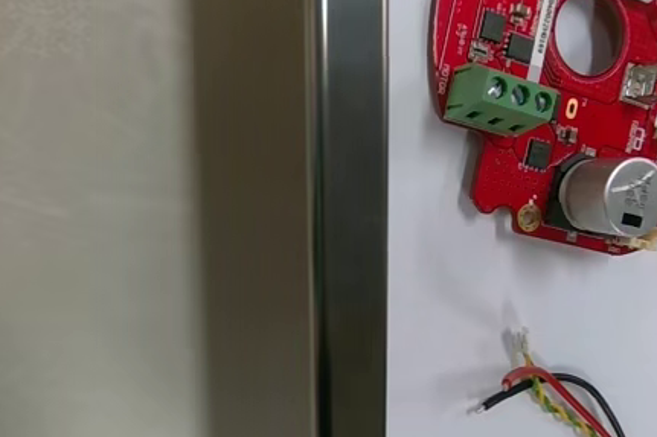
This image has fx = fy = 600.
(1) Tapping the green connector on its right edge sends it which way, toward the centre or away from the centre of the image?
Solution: Toward the centre.
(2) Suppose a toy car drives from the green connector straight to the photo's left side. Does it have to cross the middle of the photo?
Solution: Yes.
